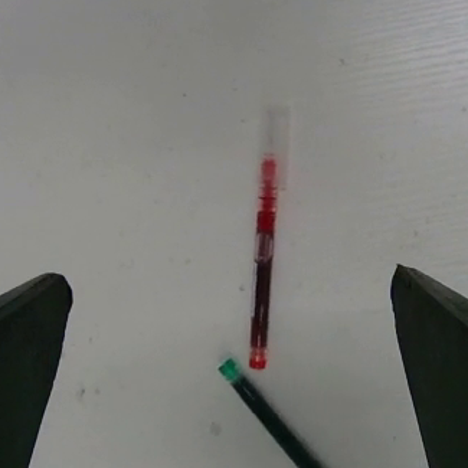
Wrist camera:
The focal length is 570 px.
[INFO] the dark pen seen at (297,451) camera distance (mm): 305
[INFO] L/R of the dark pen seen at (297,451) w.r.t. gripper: right
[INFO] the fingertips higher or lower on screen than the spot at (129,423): higher
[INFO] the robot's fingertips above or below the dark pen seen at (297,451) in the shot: above
